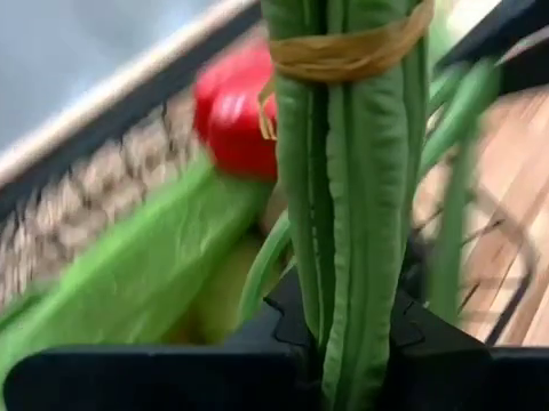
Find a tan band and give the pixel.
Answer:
(349, 51)

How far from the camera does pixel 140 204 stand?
12.27 inches

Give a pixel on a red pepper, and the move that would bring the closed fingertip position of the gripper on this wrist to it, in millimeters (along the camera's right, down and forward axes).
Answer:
[236, 109], offset (-38, -73, 98)

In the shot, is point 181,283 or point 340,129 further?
point 181,283

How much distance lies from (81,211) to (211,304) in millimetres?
156

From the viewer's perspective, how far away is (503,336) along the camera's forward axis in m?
0.34

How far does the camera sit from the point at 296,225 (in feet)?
0.20

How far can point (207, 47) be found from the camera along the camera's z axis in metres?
0.37

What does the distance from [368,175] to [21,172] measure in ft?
1.04

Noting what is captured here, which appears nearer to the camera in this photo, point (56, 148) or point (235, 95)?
point (235, 95)

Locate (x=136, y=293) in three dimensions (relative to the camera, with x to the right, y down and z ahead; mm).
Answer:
(-72, 47, 199)

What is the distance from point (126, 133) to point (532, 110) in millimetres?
461

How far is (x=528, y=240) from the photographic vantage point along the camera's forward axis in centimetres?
37.5

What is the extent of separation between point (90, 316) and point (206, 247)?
6.8cm

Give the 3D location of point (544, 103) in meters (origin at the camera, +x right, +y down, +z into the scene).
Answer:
(0.342, -0.130, 0.442)

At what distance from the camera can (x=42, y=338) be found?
0.19m

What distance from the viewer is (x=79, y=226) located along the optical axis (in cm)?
30.1

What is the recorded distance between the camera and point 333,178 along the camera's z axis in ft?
0.19

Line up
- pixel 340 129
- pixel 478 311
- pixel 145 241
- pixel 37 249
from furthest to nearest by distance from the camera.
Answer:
pixel 478 311 → pixel 37 249 → pixel 145 241 → pixel 340 129
